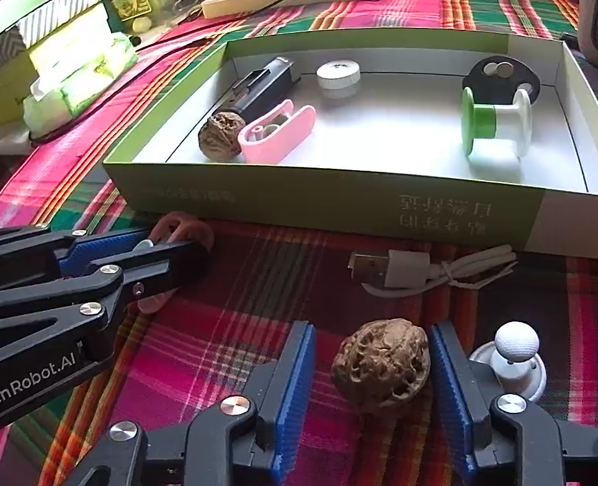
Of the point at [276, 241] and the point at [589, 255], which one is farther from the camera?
The point at [276, 241].

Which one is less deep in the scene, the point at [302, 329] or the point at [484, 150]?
The point at [302, 329].

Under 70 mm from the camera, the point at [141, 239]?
Nope.

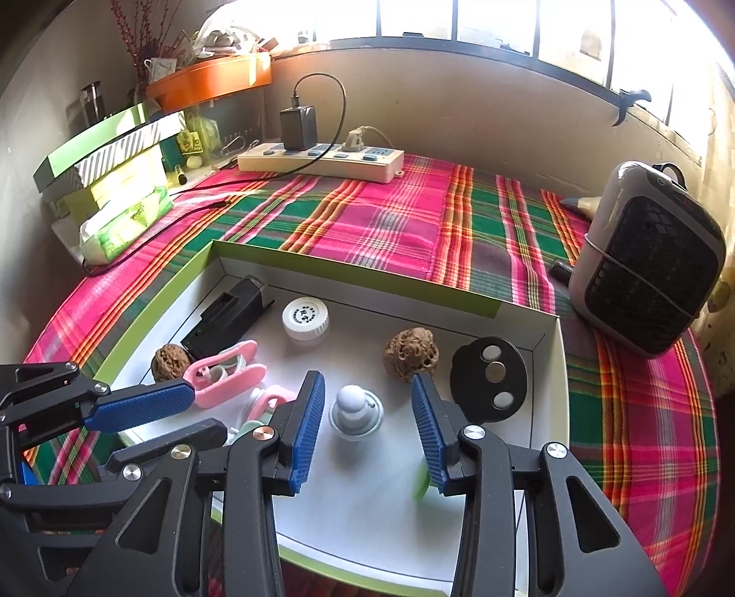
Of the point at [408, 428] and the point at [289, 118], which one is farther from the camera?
The point at [289, 118].

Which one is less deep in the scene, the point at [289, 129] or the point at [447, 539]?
The point at [447, 539].

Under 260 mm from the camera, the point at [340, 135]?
Nope.

